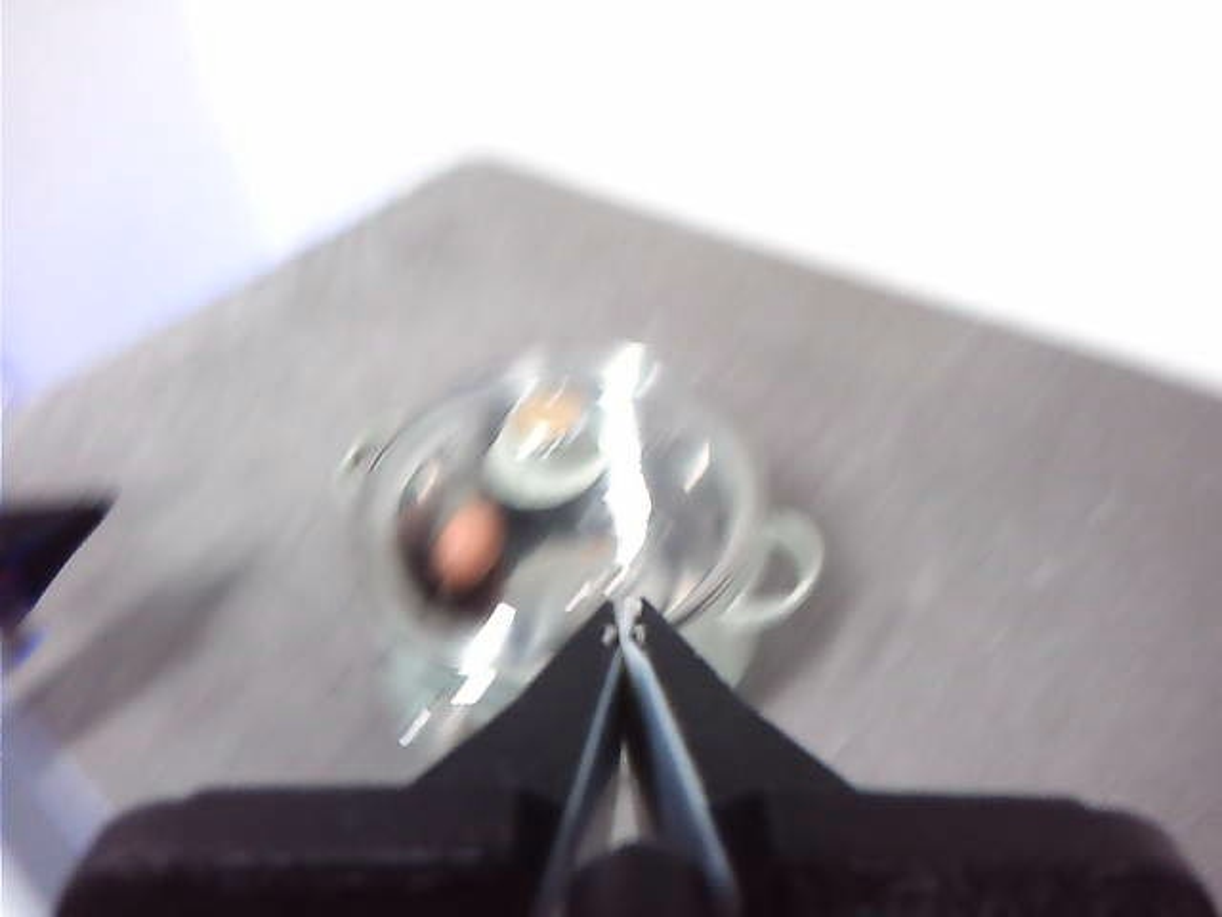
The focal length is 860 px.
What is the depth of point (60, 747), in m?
0.551
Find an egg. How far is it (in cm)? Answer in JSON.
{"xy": [468, 545], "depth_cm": 54.0}
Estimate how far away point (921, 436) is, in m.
0.704
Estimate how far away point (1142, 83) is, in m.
0.631
